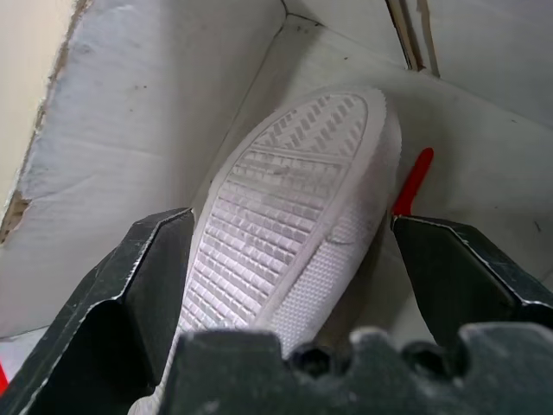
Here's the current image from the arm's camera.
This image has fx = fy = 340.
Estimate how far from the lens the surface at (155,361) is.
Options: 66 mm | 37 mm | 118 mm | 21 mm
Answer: 66 mm
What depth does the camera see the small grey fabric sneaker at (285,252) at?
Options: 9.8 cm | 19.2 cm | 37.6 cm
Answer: 9.8 cm
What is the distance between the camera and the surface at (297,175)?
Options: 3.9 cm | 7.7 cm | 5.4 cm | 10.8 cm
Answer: 10.8 cm
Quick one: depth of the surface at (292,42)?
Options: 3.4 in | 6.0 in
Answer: 6.0 in
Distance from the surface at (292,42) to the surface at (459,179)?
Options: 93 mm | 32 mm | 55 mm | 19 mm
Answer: 93 mm
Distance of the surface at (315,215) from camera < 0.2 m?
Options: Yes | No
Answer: Yes
